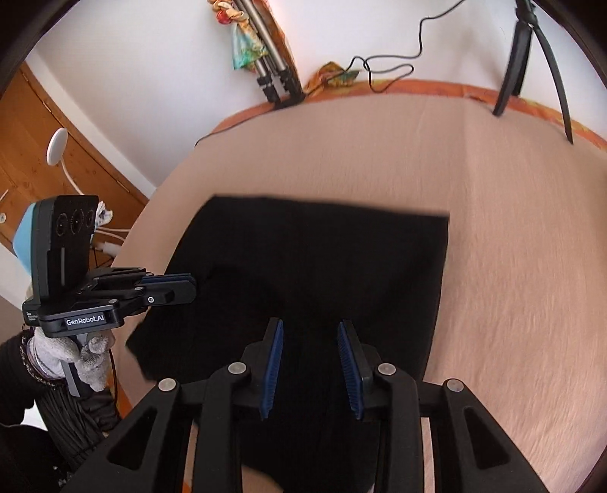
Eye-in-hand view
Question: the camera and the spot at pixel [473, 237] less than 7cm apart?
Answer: No

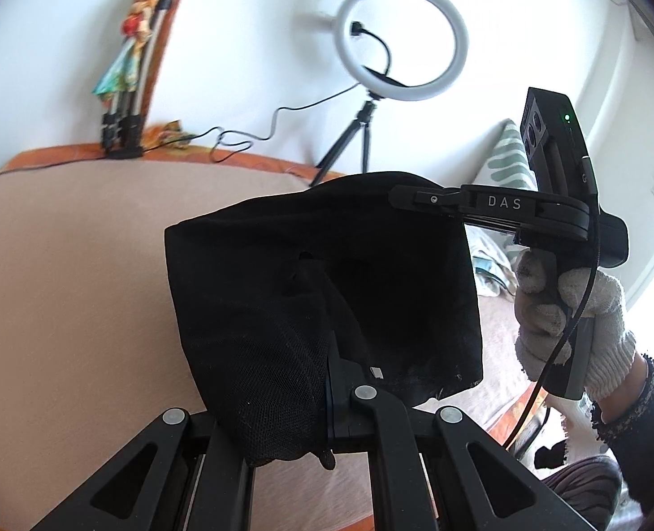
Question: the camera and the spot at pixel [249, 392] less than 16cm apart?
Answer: Yes

